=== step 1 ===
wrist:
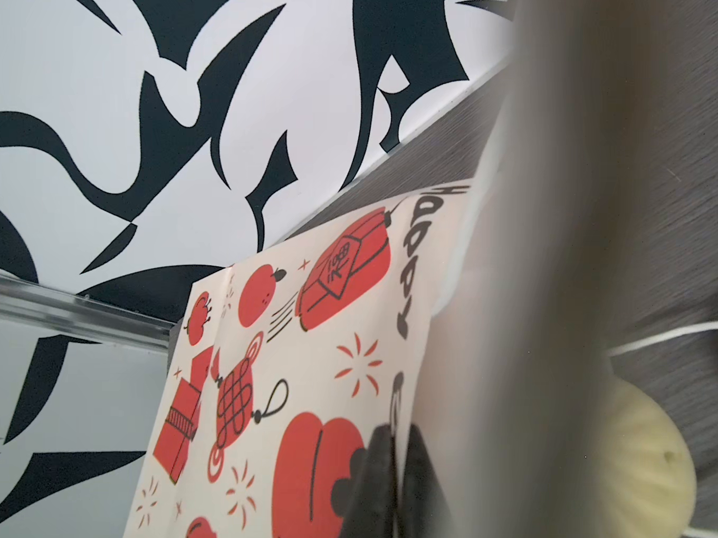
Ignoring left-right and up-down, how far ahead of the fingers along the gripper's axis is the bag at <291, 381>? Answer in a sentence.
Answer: Measured along the approach axis, the fingertips are short of the bag at <291, 381> by 41 mm.
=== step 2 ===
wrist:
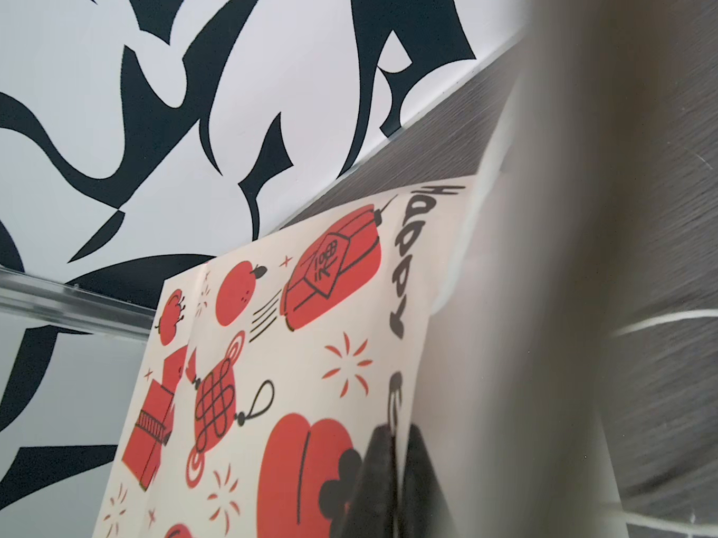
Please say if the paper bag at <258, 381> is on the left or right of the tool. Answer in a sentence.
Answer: Relative to the gripper, the paper bag at <258, 381> is on the left.
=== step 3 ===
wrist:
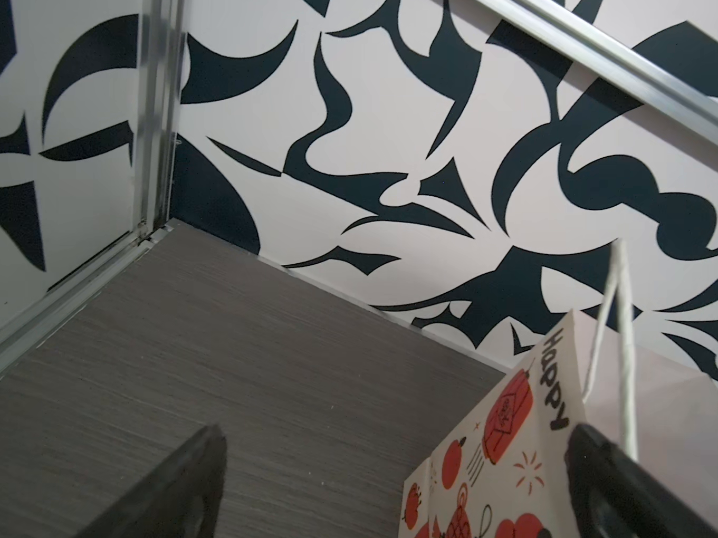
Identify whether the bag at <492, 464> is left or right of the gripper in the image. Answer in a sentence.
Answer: Relative to my fingers, the bag at <492, 464> is on my right.
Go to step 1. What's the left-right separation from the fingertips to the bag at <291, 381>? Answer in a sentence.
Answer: The lateral move that lines the hand up with the bag at <291, 381> is 38 mm to the left.
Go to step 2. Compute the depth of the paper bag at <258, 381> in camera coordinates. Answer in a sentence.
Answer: The z-distance from the camera to the paper bag at <258, 381> is 149 mm.
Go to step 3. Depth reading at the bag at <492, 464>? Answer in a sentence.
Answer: The distance from the camera to the bag at <492, 464> comes out to 230 mm.
